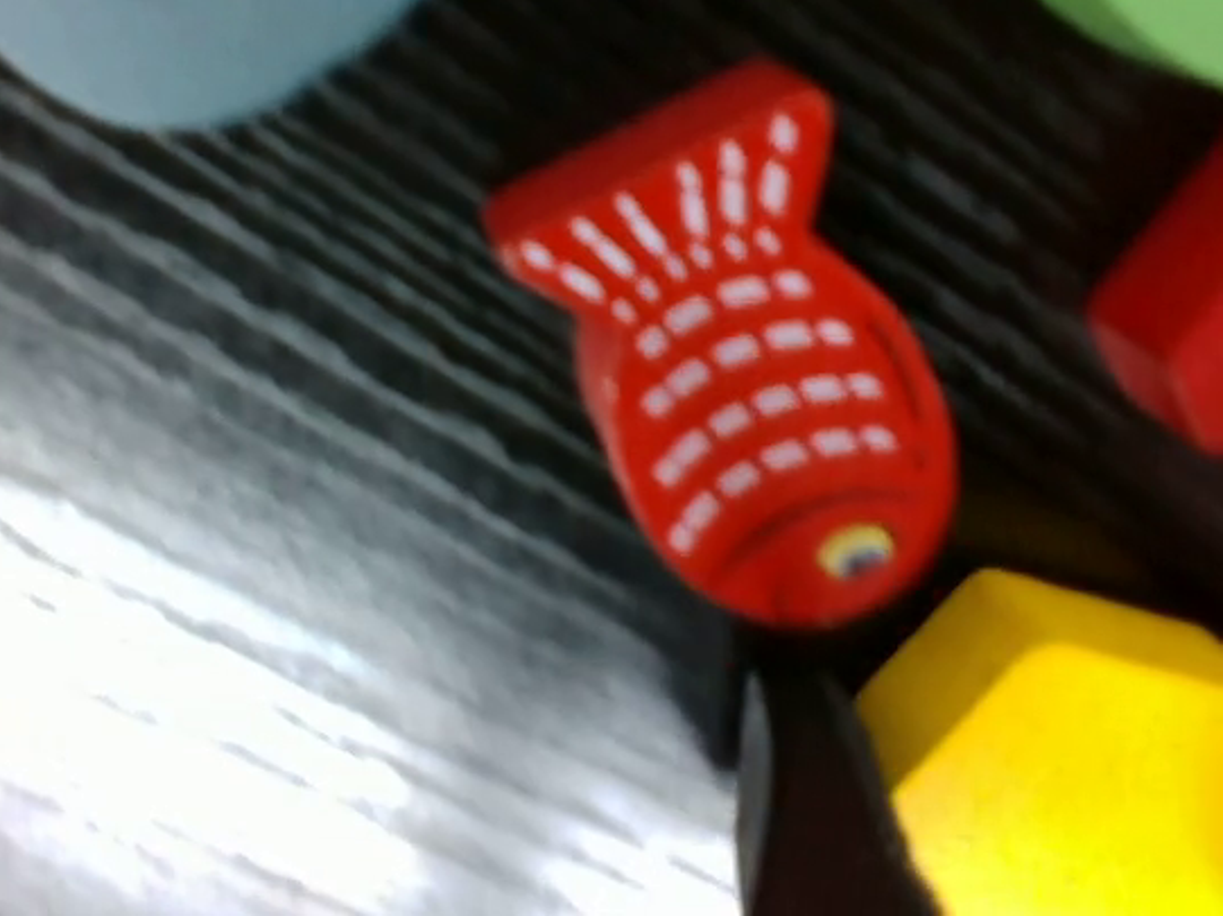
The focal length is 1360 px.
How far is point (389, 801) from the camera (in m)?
0.119
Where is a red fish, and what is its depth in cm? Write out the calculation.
Position in the image: (762, 396)
Endpoints: (635, 122), (884, 602)
Span in the image = sqrt((884 - 635)**2 + (602 - 122)**2) = 541 px
True span ~ 3.9 cm
Depth = focal length * true span / span in the image = 1360 * 3.9 / 541 = 9.8 cm
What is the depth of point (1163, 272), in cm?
10.3
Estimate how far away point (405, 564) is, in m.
0.108
